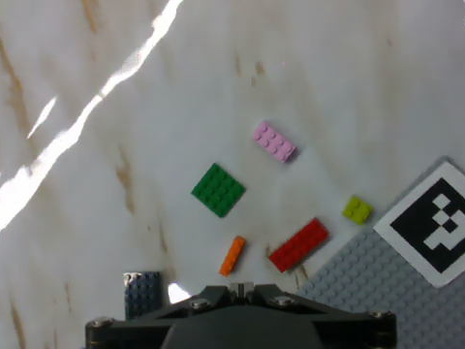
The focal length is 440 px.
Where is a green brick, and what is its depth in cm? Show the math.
Location: (219, 190)
Edge pixels: (203, 177), (234, 204)
Size in pixels = √((234 − 203)² + (204 − 177)²) = 41 px
True size ≈ 3.2 cm
Depth = focal length × true size / size in pixels = 440 × 3.2 / 41 = 34.3 cm
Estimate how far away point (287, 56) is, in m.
0.33
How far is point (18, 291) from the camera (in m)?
0.40
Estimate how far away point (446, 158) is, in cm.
31.3
